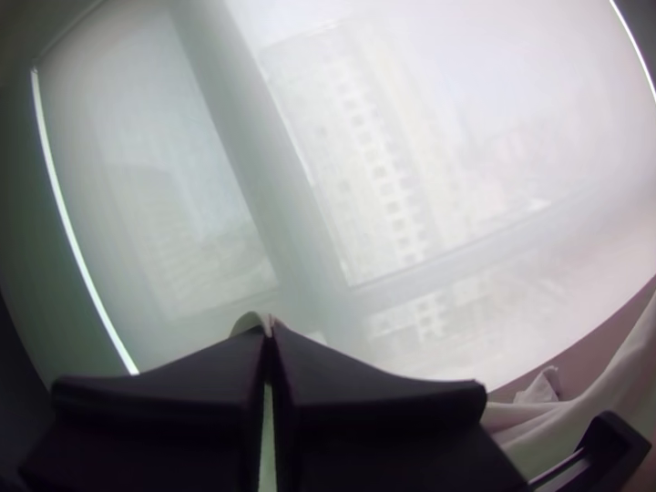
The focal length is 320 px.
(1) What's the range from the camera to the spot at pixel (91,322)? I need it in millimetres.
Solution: Its depth is about 688 millimetres.
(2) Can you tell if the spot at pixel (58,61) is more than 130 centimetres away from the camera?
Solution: no
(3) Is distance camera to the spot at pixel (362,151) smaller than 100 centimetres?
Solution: yes
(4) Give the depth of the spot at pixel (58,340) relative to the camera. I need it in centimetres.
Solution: The camera is 71 centimetres from the spot at pixel (58,340).
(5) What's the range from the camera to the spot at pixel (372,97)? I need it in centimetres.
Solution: I'd estimate 60 centimetres.
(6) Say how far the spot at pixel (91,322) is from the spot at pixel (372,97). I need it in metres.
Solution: I get 0.93 metres.
